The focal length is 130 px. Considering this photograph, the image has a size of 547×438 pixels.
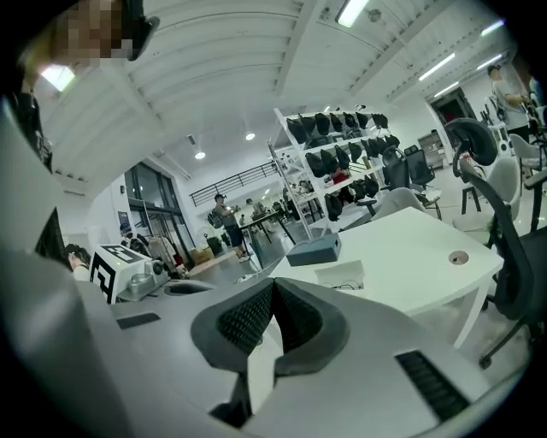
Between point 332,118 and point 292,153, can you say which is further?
point 292,153

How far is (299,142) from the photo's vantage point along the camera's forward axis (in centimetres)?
118.3

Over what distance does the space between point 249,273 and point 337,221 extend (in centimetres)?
161.7

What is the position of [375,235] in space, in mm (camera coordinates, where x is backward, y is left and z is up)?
(-506, -464, -96)

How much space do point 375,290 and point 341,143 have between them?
1496 millimetres

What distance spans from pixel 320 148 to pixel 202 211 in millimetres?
5568

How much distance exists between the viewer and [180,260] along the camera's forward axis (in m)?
3.312

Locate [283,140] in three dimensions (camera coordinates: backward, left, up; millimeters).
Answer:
(-1629, -115, 1015)

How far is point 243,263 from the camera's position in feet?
8.727

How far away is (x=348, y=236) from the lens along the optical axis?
0.649m

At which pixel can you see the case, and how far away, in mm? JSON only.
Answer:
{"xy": [314, 251], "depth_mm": 538}

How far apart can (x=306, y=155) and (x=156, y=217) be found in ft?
16.709

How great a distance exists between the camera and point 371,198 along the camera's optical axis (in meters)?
1.322

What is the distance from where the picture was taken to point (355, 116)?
137.5 cm

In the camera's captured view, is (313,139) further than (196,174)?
No

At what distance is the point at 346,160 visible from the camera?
3.903ft

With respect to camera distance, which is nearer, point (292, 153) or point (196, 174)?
point (292, 153)

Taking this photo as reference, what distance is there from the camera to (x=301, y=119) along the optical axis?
3.730ft
